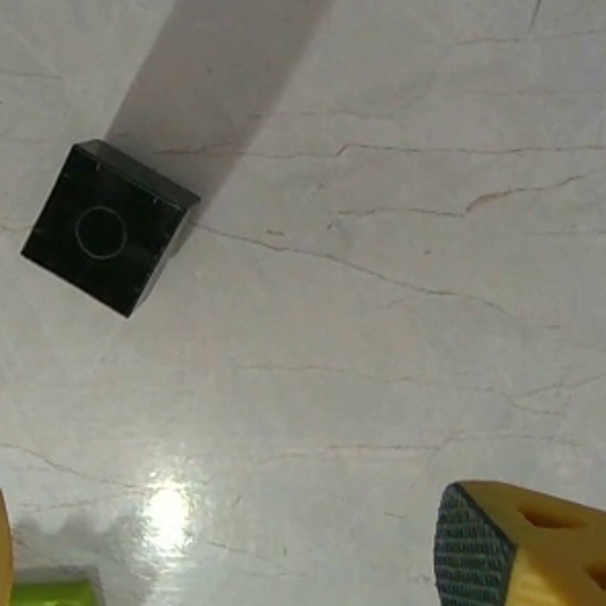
Operator: Wider than 3 in? I mean the square black brick @ 109,222.
Robot: no
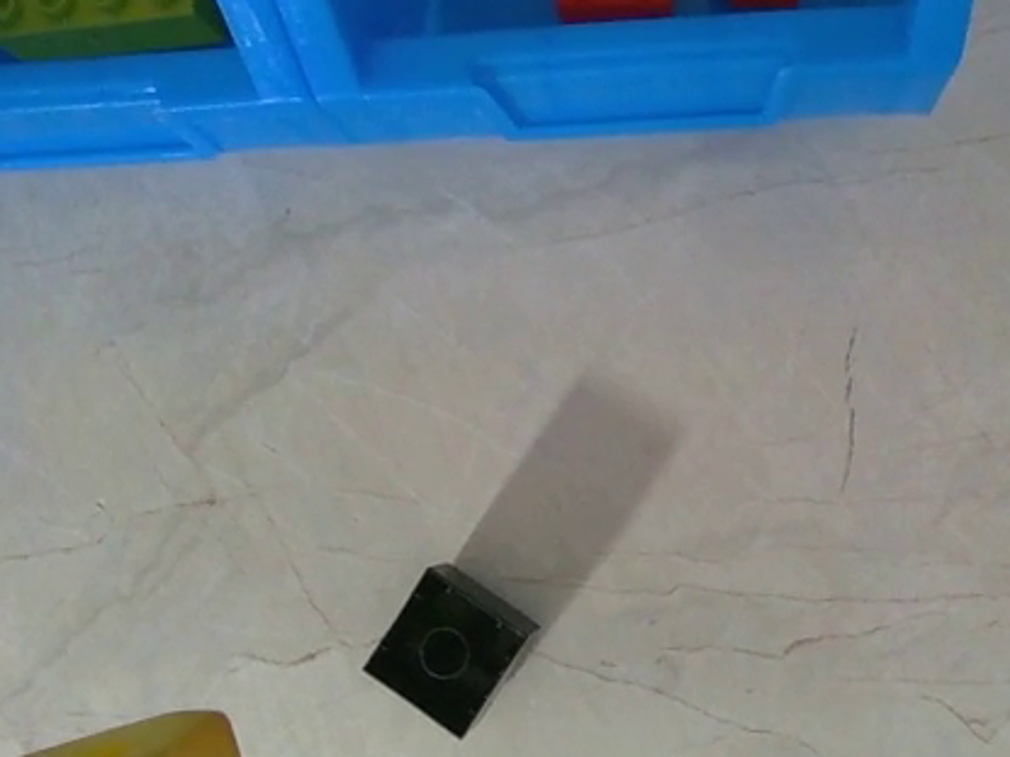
Operator: Wider than 0.5 in? I mean the black cube.
Robot: yes
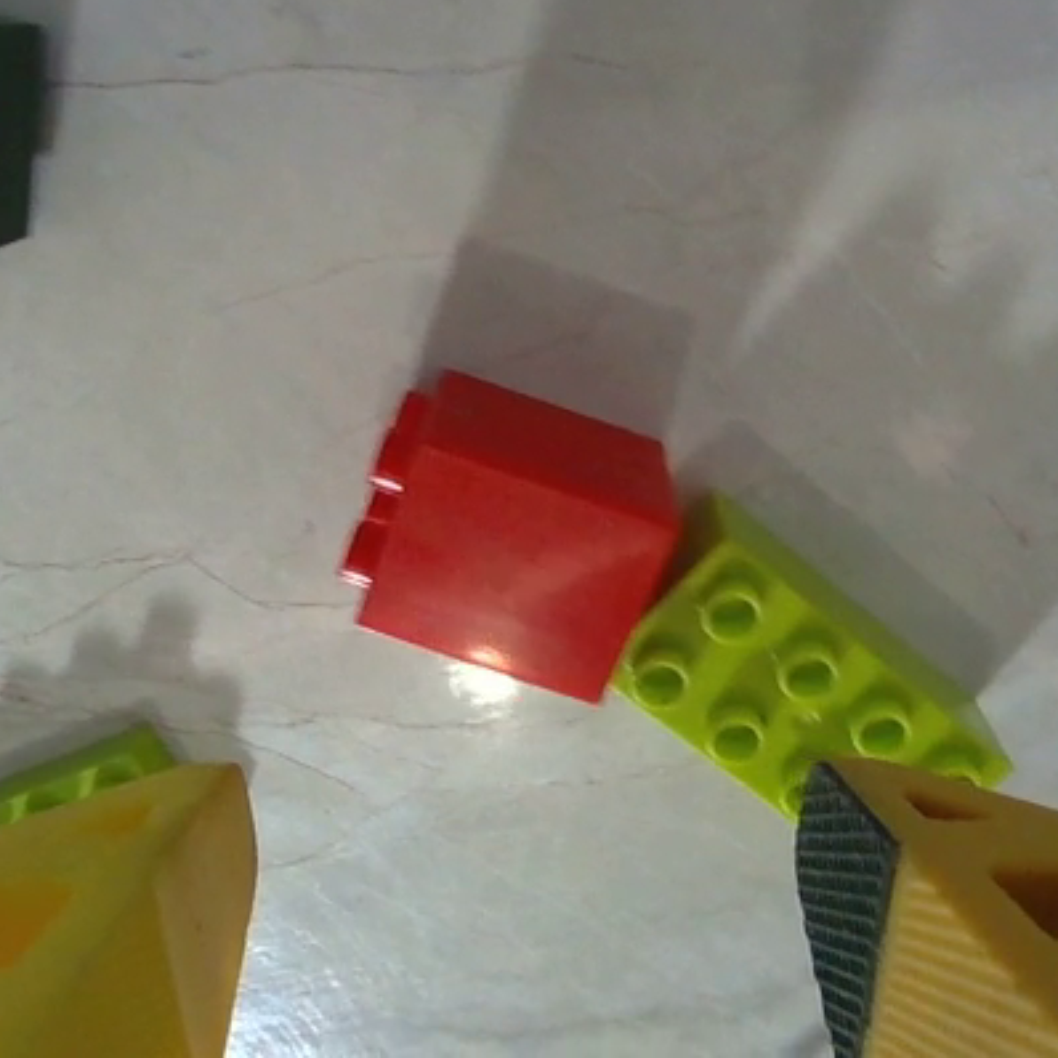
Operator: Wider than 0.9 in? I mean the red lego.
Robot: yes
